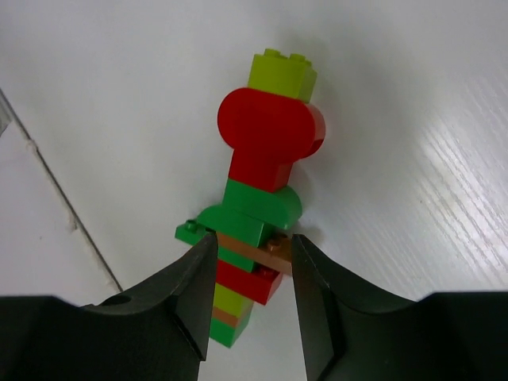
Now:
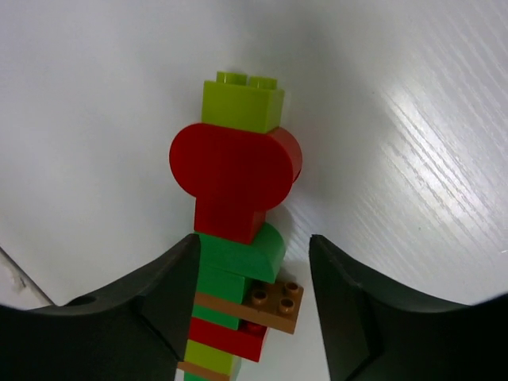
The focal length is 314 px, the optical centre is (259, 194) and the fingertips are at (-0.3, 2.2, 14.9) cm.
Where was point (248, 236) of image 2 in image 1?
[271, 185]
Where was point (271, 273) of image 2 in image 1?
[287, 220]
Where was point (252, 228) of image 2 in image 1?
[276, 178]
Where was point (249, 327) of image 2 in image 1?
[262, 271]
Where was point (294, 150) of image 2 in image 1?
[319, 120]
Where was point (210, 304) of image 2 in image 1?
[232, 246]
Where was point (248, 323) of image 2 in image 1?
[261, 266]
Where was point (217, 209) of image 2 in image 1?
[249, 159]
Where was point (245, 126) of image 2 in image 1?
[281, 92]
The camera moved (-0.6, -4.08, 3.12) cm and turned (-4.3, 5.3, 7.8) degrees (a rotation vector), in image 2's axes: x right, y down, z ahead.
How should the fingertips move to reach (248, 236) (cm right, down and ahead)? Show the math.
In image 1: (271, 185)
Lens distortion: small
With the camera's turn undone = (271, 185) rotated by (4.3, -5.3, -7.8) degrees = (239, 162)
Shift in y = 162 − 236 = -74 px
Pixels from centre = 162 − 194 = -32 px
Depth = (focal length × move down − pixels from centre × move ahead) / shift = (314 × (-4.08) − (-32) × 3.12) / (-74) = (-1281.12 − (-99.84)) / (-74) = -1181.28 / (-74) = 16.0 cm
Right of the camera = (x − centre x) × depth / focal length = (248 − 259) × 16.0 / 314 = -0.6 cm
Down from the camera = (y − centre y) × depth / focal length = (236 − 194) × 16.0 / 314 = 2.1 cm
From the fingertips = (right, down, depth) − fingertips = (-0.6, 2.1, 16.0) − (-0.3, 2.2, 14.9) = (-0.3, -0.1, 1.1) cm
Between the fingers? maybe
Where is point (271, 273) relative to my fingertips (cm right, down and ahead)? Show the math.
In image 1: (287, 220)
Lens distortion: small
With the camera's turn undone = (287, 220) rotated by (4.3, -5.3, -7.8) degrees = (260, 194)
Shift in y = 194 − 273 = -79 px
Pixels from centre = 194 − 194 = 0 px
Depth = (focal length × move down − pixels from centre × move ahead) / shift = (314 × (-4.08) − 0 × 3.12) / (-79) = (-1281.12 − 0) / (-79) = -1281.12 / (-79) = 16.2 cm
Right of the camera = (x − centre x) × depth / focal length = (271 − 259) × 16.2 / 314 = 0.6 cm
Down from the camera = (y − centre y) × depth / focal length = (273 − 194) × 16.2 / 314 = 4.1 cm
From the fingertips = (right, down, depth) − fingertips = (0.6, 4.1, 16.2) − (-0.3, 2.2, 14.9) = (0.9, 1.9, 1.3) cm
Between the fingers? no
